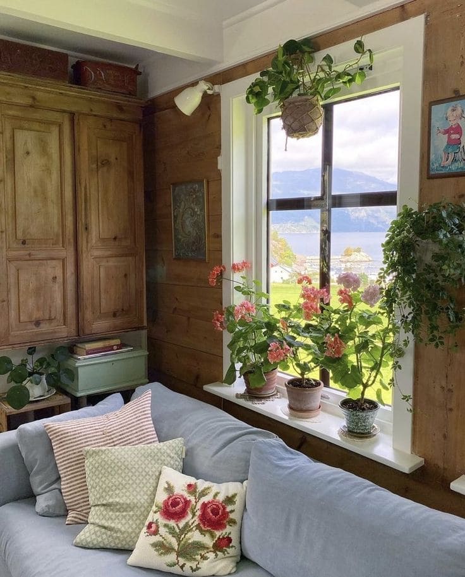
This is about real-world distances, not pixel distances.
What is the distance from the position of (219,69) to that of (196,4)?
0.31 meters

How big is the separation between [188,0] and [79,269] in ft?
4.68

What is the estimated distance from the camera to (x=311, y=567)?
5.04ft

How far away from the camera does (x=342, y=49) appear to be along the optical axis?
6.72 ft

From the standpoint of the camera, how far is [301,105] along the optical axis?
209 centimetres

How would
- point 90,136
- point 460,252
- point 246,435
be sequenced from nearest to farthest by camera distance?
1. point 460,252
2. point 246,435
3. point 90,136

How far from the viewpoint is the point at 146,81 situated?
320 centimetres

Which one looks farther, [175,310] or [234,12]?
[175,310]

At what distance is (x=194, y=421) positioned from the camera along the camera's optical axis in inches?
86.3

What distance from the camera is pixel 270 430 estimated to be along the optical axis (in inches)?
96.4

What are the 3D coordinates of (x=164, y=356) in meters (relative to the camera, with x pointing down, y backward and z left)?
(0.41, -3.20, 0.41)

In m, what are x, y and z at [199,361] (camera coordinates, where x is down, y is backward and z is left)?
(0.40, -2.91, 0.18)

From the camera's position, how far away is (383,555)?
1408mm

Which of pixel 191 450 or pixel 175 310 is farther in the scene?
pixel 175 310

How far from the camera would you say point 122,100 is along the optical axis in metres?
2.94

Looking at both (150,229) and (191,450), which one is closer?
(191,450)

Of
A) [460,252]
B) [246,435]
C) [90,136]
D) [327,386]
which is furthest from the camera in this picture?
[90,136]

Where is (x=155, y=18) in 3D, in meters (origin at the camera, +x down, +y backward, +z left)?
(-1.24, -2.46, 0.35)

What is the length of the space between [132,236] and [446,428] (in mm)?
1971

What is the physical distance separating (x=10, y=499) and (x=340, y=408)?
136cm

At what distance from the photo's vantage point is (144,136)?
10.7ft

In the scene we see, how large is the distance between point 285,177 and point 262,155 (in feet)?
0.60

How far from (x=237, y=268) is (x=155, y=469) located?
3.19ft
